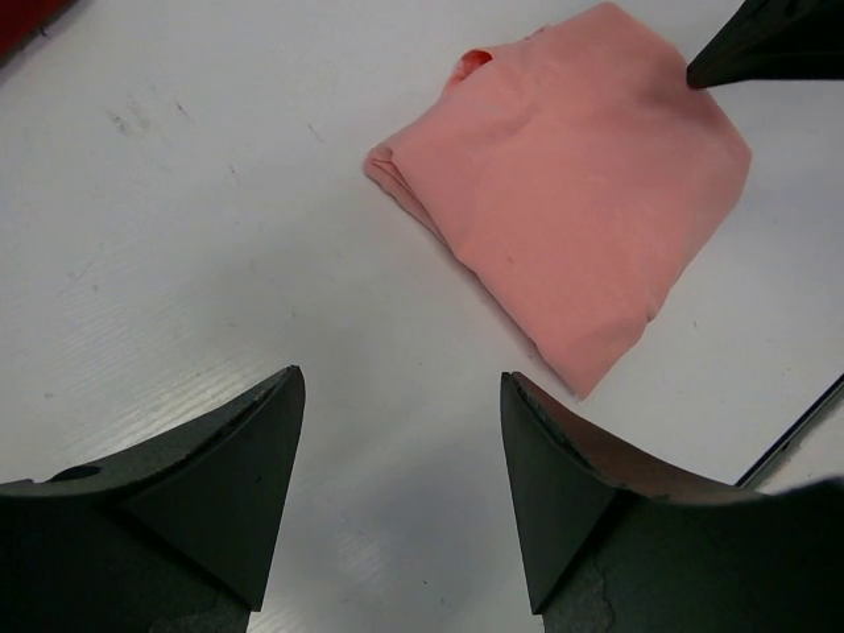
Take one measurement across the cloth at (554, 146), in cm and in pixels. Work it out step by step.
Physical size ≈ 23.0 cm
Endpoints: (466, 54), (678, 276)
Size in the image = √((678 − 466)² + (276 − 54)²) = 307 px
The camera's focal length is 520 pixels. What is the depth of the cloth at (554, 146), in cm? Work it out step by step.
Depth = focal length × physical size / size in the image = 520 × 23.0 / 307 = 39.0 cm
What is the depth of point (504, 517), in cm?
33.0
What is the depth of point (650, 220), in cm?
37.4
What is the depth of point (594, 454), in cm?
8.6
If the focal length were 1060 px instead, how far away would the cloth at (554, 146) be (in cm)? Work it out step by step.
Depth = focal length × physical size / size in the image = 1060 × 23.0 / 307 = 79.4 cm
